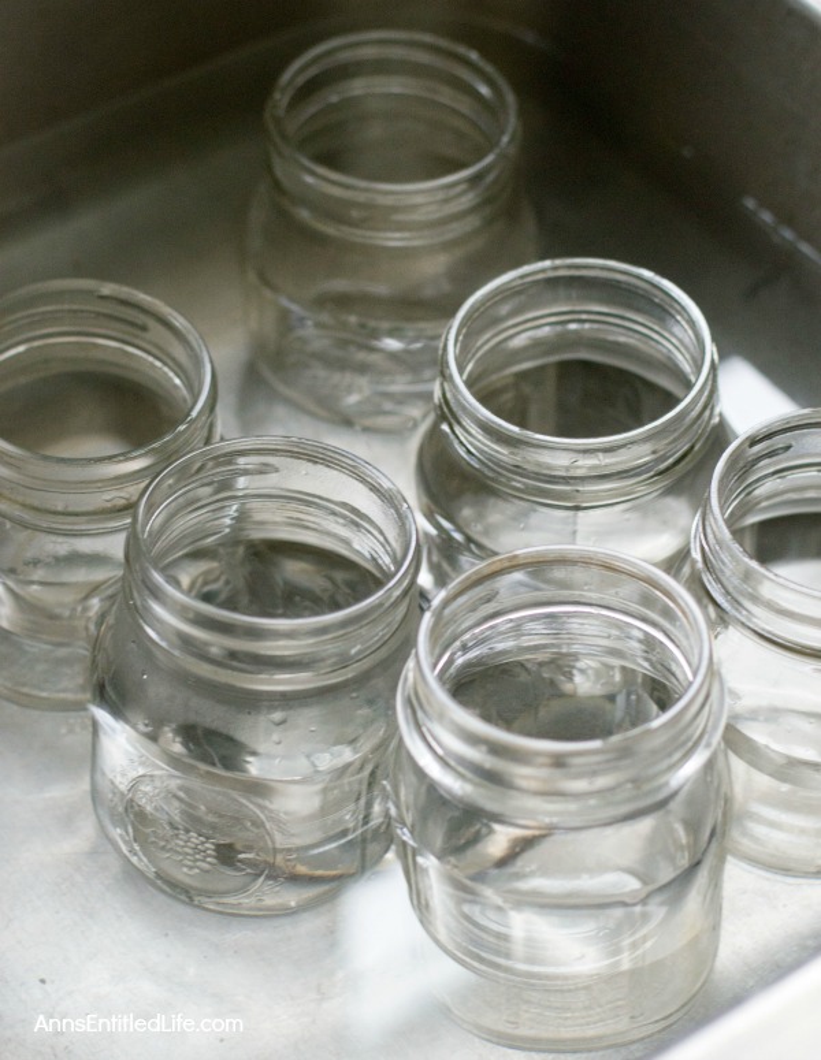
depth reading for the jar lip at pixel (x=553, y=744):
22.7 inches
point-to-point distance the threaded jar neck at pixel (x=563, y=687)–the glass mason jar at pixel (x=563, y=798):
3.4 inches
farther-by pixel (x=278, y=575) vs pixel (x=459, y=762):
5.0 inches
the threaded jar neck at pixel (x=563, y=687) distance from viewpoint:
26.3 inches
pixel (x=278, y=575)–the jar lip at pixel (x=553, y=744) distance:
6.5 inches
greater camera distance (pixel (x=736, y=365), the glass mason jar at pixel (x=563, y=798)):
Pixel (x=736, y=365)
distance from camera to pixel (x=428, y=138):
33.4 inches
